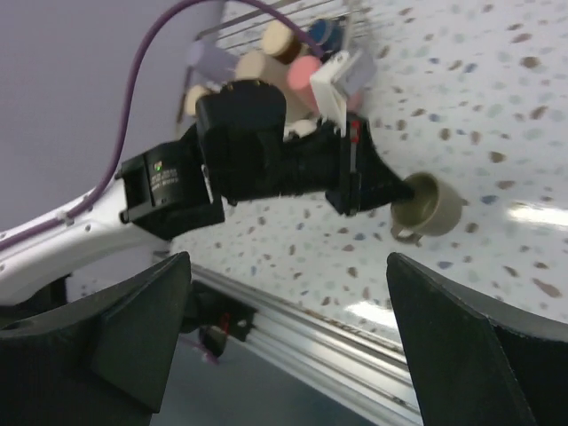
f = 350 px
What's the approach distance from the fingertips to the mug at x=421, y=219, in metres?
0.166 metres
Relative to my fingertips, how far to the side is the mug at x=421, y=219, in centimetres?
right by 14.7 centimetres
